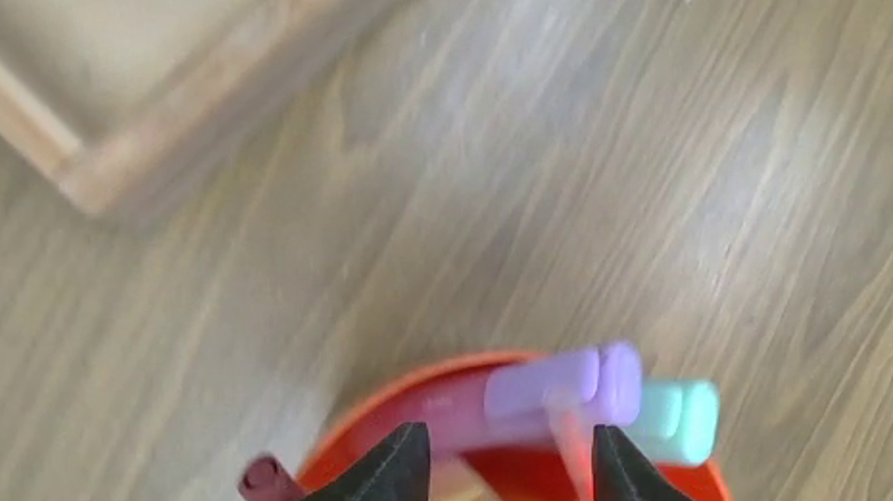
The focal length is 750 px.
I'm about to grab the pale green highlighter @ (x=675, y=430). How wide is it, in m?
0.022 m

The purple highlighter @ (x=490, y=407) from the pale green highlighter @ (x=675, y=430), distance, in m?
0.050 m

